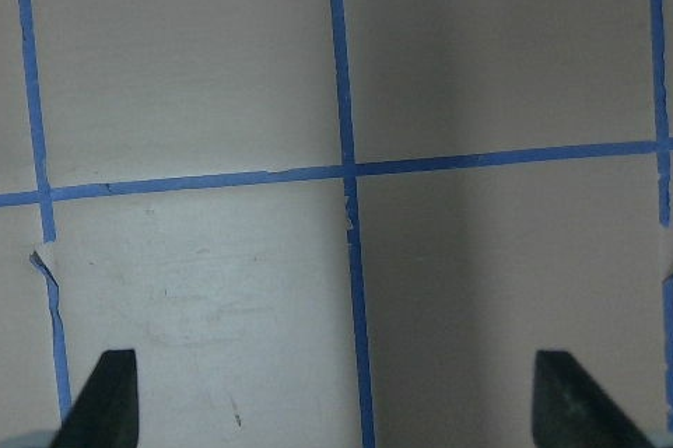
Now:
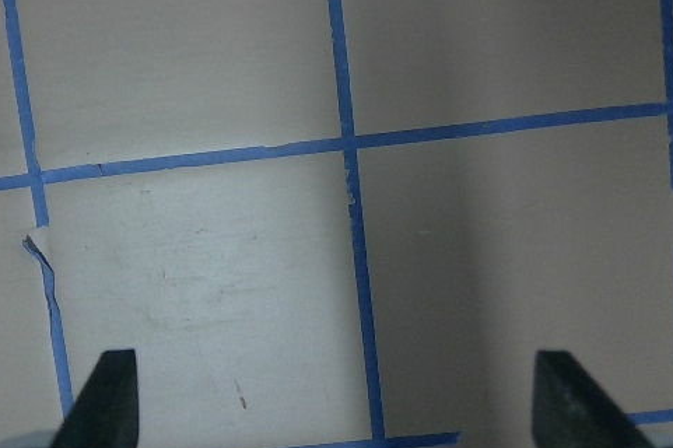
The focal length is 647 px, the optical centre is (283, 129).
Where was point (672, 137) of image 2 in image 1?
[661, 175]
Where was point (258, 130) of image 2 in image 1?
[261, 155]
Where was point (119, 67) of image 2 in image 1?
[130, 91]
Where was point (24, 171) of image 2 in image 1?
[34, 188]
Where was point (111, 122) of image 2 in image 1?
[120, 143]
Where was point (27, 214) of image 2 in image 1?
[35, 230]
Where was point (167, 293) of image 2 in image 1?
[168, 311]
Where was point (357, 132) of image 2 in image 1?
[357, 160]
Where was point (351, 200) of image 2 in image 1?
[350, 226]
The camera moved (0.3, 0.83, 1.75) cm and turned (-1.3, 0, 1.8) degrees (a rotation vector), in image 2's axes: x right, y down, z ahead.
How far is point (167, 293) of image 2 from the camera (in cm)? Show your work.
Same point in image 1: (168, 311)
Lens distortion: small
Corrected for the turn = (168, 311) rotated by (1.3, 0, -1.8) degrees = (174, 299)
Shift in x = 174 - 167 = 7 px, too small to triangulate
Depth by eye ≈ 50.4 cm
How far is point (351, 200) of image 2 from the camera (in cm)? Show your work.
Same point in image 1: (350, 226)
Lens distortion: small
Corrected for the turn = (350, 226) rotated by (1.3, 0, -1.8) degrees = (353, 209)
Shift in y = 209 - 200 = 9 px, too small to triangulate
Depth by eye ≈ 49.4 cm
